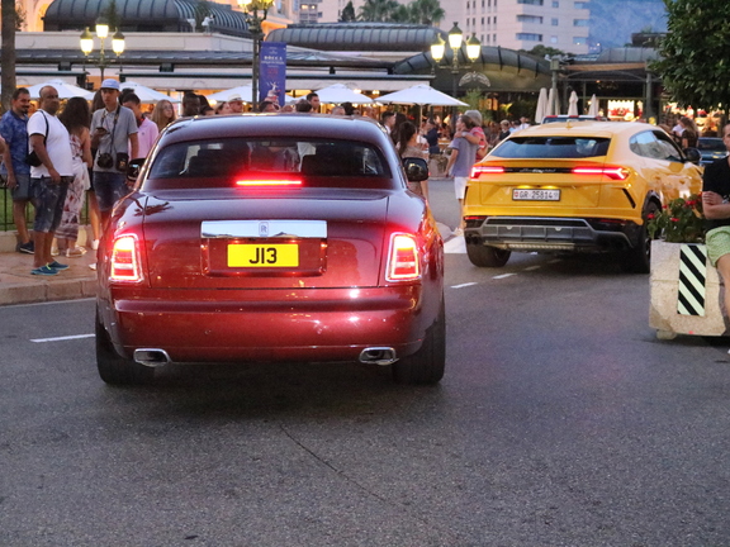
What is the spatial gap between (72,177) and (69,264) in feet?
3.27

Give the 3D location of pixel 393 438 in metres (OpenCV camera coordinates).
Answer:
(0.13, 0.78, 6.23)

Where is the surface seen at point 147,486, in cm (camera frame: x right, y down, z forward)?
(-87, 86, 534)

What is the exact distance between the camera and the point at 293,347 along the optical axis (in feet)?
21.1

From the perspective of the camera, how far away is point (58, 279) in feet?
40.9

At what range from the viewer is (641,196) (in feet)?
44.0

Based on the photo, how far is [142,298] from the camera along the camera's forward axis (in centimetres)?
655

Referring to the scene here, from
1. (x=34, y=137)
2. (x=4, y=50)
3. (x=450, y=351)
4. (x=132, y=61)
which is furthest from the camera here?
(x=132, y=61)

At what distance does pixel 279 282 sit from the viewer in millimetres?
6478

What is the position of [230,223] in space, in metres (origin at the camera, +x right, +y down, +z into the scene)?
(-0.66, -0.24, 6.48)

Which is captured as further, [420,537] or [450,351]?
[450,351]

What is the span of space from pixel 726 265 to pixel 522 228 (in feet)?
15.6

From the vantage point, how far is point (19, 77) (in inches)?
1878

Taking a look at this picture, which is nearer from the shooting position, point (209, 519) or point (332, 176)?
point (209, 519)

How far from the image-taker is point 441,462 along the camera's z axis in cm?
576

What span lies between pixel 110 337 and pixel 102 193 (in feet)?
23.7

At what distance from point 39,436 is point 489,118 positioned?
5184cm

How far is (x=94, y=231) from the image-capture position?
602 inches

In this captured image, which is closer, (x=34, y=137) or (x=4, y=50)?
(x=34, y=137)

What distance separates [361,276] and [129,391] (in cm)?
169

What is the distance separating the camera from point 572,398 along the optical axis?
7.25m

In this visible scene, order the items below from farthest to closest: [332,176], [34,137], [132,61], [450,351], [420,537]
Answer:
[132,61] > [34,137] > [450,351] > [332,176] > [420,537]

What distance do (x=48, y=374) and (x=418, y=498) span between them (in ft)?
11.6
